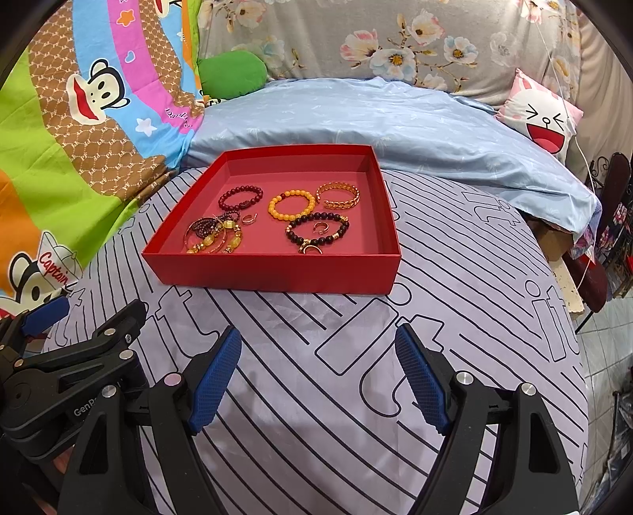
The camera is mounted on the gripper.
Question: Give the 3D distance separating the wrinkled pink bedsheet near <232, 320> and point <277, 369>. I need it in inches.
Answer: Not visible.

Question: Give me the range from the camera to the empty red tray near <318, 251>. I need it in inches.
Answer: No empty red tray in view.

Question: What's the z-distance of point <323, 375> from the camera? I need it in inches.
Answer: 6.8

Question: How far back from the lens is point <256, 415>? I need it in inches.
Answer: 6.0

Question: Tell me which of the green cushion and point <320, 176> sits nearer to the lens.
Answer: point <320, 176>

